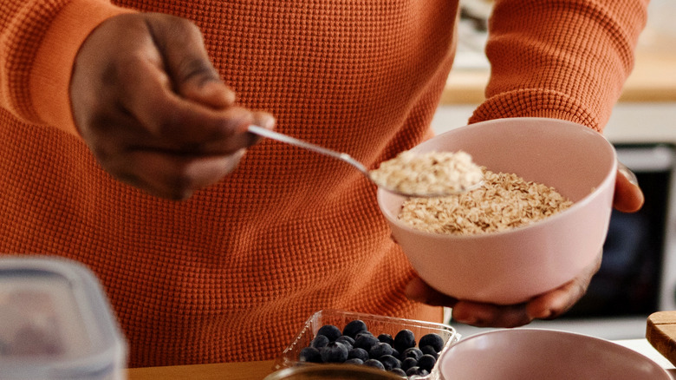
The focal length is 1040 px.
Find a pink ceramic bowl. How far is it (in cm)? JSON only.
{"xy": [523, 245], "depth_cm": 64.6}
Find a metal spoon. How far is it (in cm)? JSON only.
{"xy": [346, 160], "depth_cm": 67.1}
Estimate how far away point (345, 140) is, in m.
0.815
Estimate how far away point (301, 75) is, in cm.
77.7
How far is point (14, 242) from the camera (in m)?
0.828
